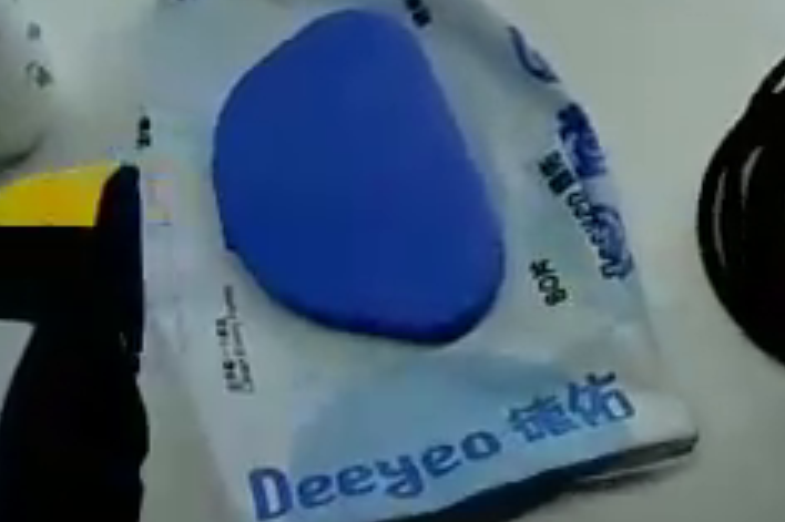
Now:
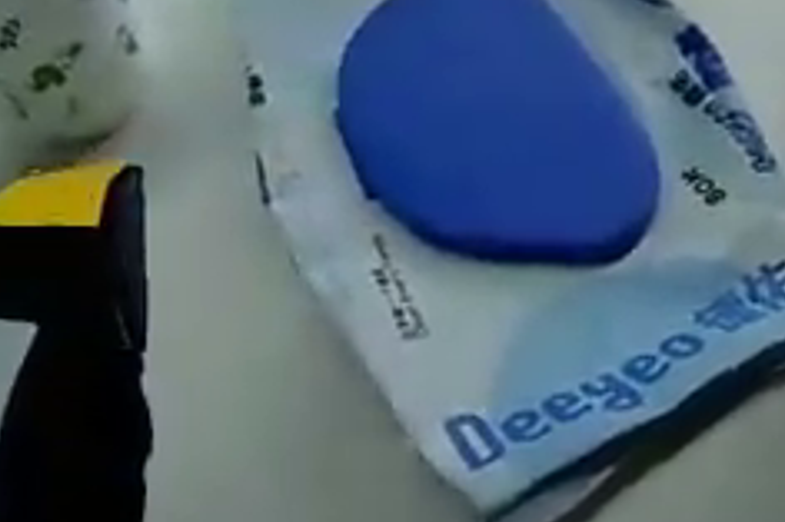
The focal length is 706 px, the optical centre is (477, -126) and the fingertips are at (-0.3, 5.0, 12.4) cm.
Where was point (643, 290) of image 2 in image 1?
[464, 379]
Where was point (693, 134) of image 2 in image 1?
[551, 225]
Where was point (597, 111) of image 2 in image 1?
[453, 189]
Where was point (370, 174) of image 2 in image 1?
[232, 227]
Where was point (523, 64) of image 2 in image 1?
[391, 132]
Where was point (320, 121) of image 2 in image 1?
[197, 169]
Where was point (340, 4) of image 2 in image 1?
[234, 51]
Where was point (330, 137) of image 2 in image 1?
[204, 186]
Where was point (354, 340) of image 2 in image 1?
[186, 384]
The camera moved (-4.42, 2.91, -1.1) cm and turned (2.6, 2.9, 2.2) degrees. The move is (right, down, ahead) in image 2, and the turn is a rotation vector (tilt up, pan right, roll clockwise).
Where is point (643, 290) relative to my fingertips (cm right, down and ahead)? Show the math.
Match in image 1: (464, 379)
Lens distortion: too large to triangulate
Estimated depth ≈ 14.2 cm
Right of the camera ≈ 3.9 cm
Down from the camera ≈ 9.8 cm
From the fingertips = (right, down, depth) - fingertips = (3.9, 9.8, 14.2) - (-0.3, 5.0, 12.4) = (4.2, 4.8, 1.8) cm
Between the fingers? no
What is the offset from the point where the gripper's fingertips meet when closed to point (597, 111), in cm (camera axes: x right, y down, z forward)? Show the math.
Match in image 1: (453, 189)
Lens distortion: large, but it mostly cancels out here
With the camera's turn undone = (453, 189) rotated by (-2.6, -2.9, -2.2) degrees = (429, 231)
Shift in x = 429 - 597 = -168 px
Pixels from centre = 429 - 477 = -48 px
Depth = (focal length × move right - pixels from centre × move ahead) / shift = (706 × (-4.42) - (-48) × (-1.1)) / (-168) = (-3120.52 - 52.8) / (-168) = -3173.32 / (-168) = 18.9 cm
Right of the camera ≈ 3.4 cm
Down from the camera ≈ 6.7 cm
From the fingertips = (right, down, depth) - fingertips = (3.4, 6.7, 18.9) - (-0.3, 5.0, 12.4) = (3.7, 1.7, 6.5) cm
Between the fingers? no
